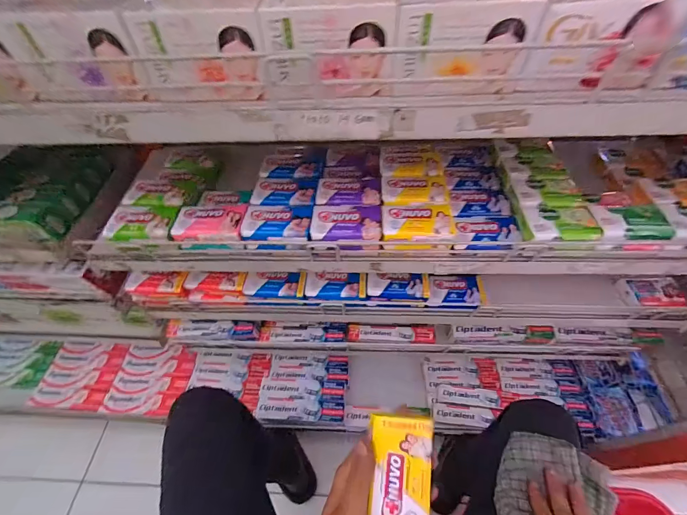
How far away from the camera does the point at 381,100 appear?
0.839 feet

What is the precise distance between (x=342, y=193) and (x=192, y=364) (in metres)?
0.708

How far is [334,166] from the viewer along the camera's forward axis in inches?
19.08

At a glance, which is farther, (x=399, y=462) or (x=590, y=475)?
(x=590, y=475)

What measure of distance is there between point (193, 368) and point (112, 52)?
0.802m

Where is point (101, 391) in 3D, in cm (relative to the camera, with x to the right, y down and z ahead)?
(-62.9, 34.7, 84.4)

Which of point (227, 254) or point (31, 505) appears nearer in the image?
point (227, 254)

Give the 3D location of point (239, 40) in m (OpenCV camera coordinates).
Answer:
(-0.073, -0.152, 0.228)

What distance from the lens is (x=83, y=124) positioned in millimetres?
269

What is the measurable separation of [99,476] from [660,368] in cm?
133.6

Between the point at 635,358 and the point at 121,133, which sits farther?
the point at 635,358

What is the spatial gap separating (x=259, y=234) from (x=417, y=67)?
0.237m

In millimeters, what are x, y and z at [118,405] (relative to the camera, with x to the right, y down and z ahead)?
(-565, 371, 818)

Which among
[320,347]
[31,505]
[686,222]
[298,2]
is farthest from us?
[31,505]

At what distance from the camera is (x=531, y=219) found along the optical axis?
0.379 metres

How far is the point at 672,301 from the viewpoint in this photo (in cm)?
49.3

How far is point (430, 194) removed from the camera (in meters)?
0.407

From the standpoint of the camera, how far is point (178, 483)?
0.428 metres

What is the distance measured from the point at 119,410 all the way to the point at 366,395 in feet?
2.135

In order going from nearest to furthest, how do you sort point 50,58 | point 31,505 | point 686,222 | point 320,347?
point 50,58, point 686,222, point 320,347, point 31,505

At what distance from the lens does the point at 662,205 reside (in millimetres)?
389

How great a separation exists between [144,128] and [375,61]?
0.201m

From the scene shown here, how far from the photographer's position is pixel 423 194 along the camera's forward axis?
1.336ft
